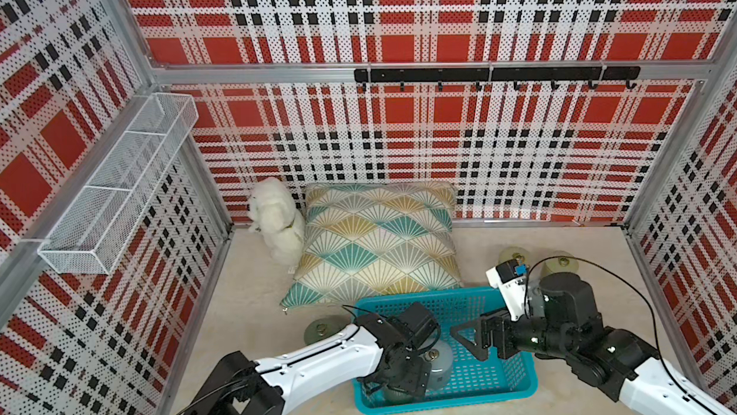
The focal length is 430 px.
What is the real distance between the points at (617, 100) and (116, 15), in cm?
104.7
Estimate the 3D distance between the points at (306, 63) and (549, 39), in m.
0.509
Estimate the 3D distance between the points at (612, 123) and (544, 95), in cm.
19.7
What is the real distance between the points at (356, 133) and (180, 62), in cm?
39.7
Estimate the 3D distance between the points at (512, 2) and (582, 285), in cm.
59.2
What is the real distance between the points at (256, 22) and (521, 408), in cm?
95.0
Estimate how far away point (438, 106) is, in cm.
100.8
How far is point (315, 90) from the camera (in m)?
0.971
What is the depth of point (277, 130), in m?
1.049
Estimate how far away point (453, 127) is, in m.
1.059
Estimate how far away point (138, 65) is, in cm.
87.9
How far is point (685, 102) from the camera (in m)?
0.991
